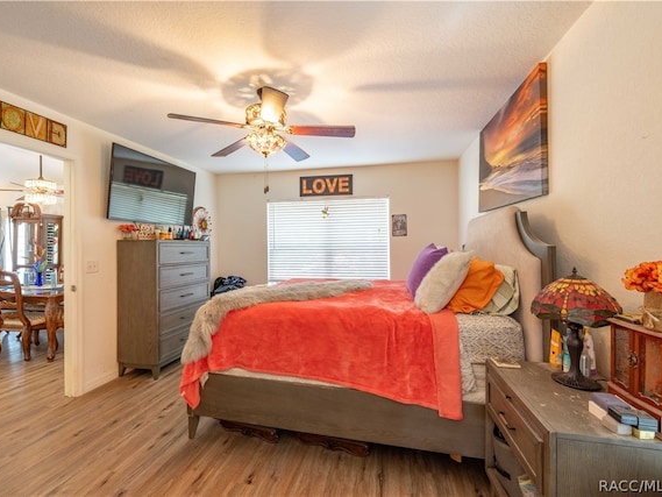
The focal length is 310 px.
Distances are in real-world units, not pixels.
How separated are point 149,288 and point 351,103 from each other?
8.53 ft

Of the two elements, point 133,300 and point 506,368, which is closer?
point 506,368

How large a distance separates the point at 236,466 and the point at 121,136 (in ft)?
10.6

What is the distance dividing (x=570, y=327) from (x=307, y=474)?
61.9 inches

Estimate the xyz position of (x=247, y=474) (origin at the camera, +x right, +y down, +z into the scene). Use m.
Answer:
(-0.49, 1.32, 1.77)

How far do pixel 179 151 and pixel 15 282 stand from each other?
2.35 metres

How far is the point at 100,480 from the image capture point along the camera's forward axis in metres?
1.69

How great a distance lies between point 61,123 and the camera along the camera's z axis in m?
2.55

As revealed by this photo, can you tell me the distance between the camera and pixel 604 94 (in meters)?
1.49

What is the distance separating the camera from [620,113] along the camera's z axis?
4.58 feet

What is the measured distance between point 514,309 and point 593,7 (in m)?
1.56

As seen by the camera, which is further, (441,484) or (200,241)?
(200,241)

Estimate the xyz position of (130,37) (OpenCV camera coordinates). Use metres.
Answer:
(-1.09, -1.15, 1.63)

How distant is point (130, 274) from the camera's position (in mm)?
3069

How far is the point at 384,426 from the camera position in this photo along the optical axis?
1.78 meters

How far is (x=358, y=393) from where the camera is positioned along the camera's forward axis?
1.81 metres

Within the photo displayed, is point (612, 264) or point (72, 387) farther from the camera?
point (72, 387)

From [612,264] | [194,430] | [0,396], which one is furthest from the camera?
[0,396]

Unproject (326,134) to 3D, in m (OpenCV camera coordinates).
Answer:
(-0.04, -0.86, 2.30)

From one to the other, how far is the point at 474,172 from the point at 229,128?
8.50 feet

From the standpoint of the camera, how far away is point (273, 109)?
212 centimetres

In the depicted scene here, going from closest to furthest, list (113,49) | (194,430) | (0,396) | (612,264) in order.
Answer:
1. (612,264)
2. (113,49)
3. (194,430)
4. (0,396)

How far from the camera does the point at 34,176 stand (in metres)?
4.82
